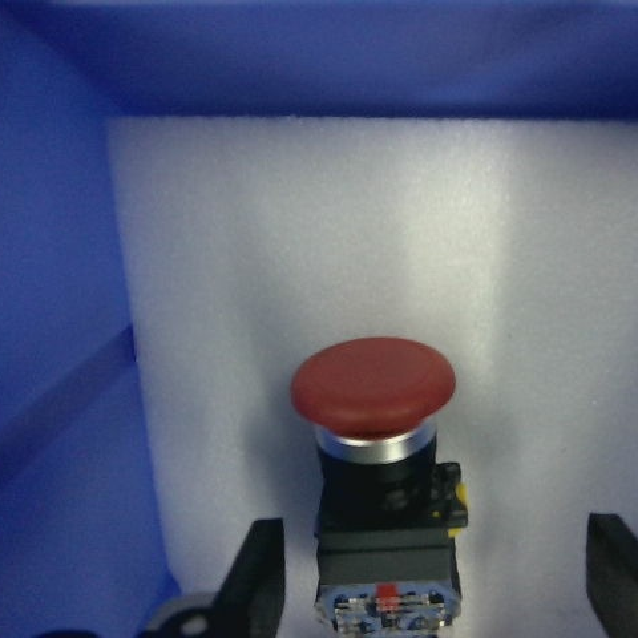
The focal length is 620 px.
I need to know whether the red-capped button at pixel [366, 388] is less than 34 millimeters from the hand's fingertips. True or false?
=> False
